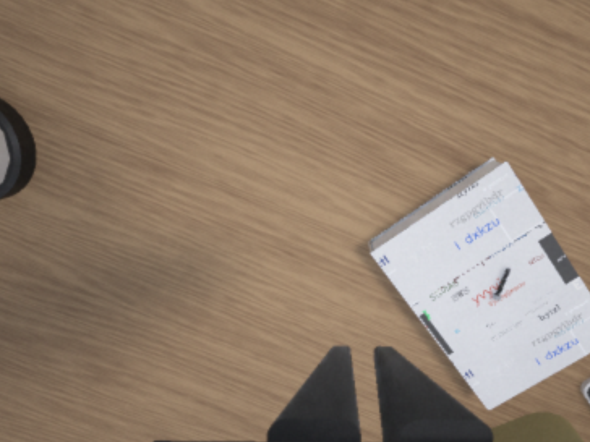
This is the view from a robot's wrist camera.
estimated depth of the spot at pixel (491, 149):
33 cm
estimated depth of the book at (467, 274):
32 cm
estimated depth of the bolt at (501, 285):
32 cm
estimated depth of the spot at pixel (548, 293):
33 cm
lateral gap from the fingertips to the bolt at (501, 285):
12 cm to the right
